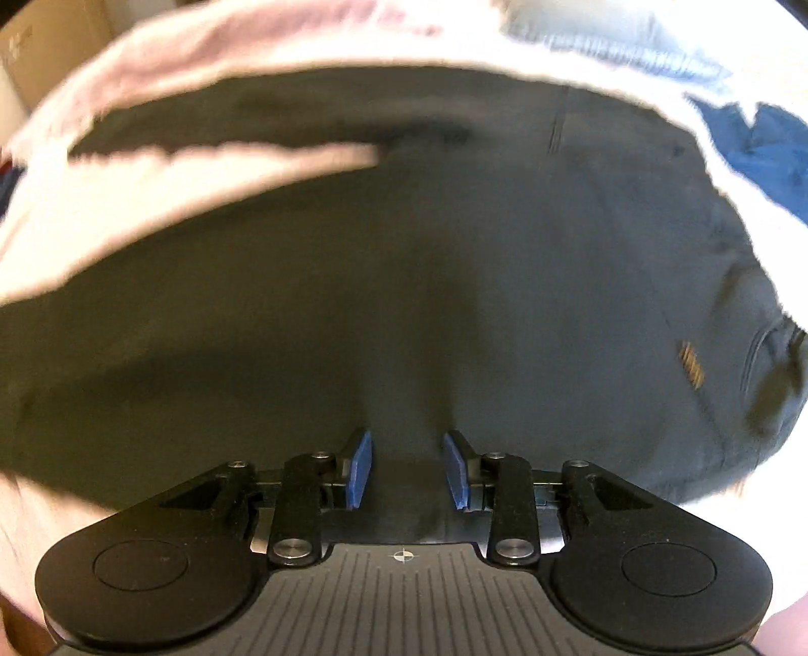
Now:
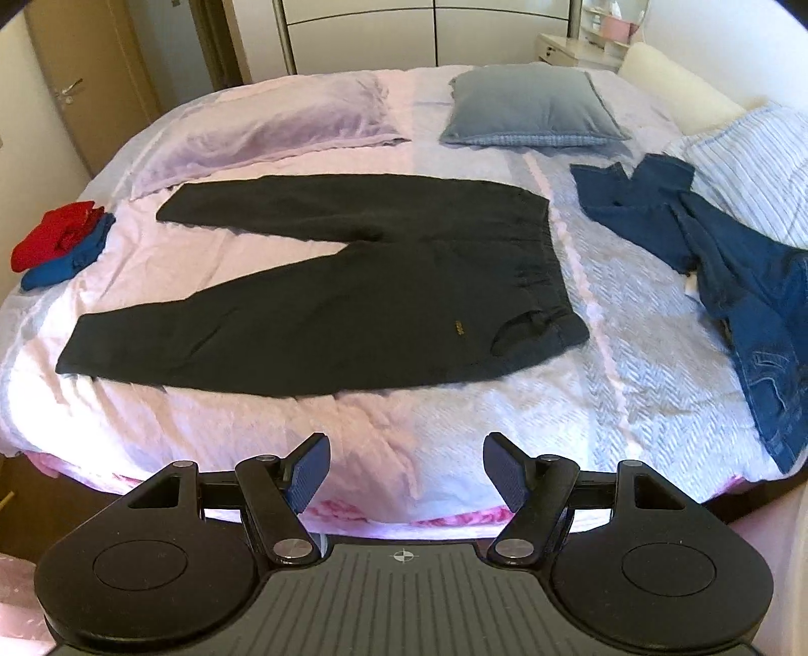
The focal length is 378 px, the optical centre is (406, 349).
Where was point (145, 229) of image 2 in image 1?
[58, 171]
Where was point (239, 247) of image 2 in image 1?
[166, 176]
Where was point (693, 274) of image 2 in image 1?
out of view
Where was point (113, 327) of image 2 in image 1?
out of view
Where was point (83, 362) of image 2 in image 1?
out of view
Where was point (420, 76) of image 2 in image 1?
out of view
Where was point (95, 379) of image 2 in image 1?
out of view
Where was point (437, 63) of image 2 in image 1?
out of view
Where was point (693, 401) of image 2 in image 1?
out of view
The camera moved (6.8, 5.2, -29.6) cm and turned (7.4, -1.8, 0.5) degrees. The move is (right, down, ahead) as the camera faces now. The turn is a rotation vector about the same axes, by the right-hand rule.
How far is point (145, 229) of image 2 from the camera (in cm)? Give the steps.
Same point in image 1: (58, 171)
Lens distortion: too large to triangulate
Depth: about 68.9 cm
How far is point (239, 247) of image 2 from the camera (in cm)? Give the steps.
Same point in image 1: (166, 176)
Lens distortion: too large to triangulate
Depth: about 62.1 cm
